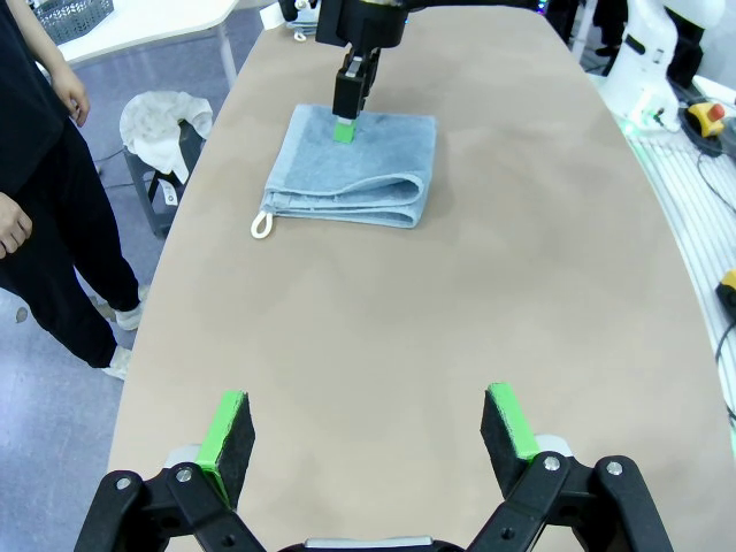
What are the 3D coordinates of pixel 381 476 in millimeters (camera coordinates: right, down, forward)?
(12, 148, 298)

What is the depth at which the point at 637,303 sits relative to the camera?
1.217ft

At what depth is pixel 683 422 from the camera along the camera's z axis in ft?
0.988

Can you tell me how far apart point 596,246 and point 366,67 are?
311 millimetres

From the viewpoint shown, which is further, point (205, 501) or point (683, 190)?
point (683, 190)

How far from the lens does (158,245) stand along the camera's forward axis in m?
1.546

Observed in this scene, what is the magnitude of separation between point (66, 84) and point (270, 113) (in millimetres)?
531

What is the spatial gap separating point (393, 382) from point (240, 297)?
0.538 feet

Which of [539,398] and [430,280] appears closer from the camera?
[539,398]

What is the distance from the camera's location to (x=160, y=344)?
14.12 inches

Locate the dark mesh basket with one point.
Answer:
(76, 14)

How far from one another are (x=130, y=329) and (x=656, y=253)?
1458mm

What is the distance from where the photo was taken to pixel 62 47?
0.818 m

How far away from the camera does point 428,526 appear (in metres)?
0.276

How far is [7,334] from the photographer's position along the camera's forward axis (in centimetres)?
133.5

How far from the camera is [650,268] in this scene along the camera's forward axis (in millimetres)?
393

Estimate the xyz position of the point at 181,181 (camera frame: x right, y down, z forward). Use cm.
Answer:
(-62.5, -34.8, 128.6)

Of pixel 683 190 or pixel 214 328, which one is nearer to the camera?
pixel 214 328
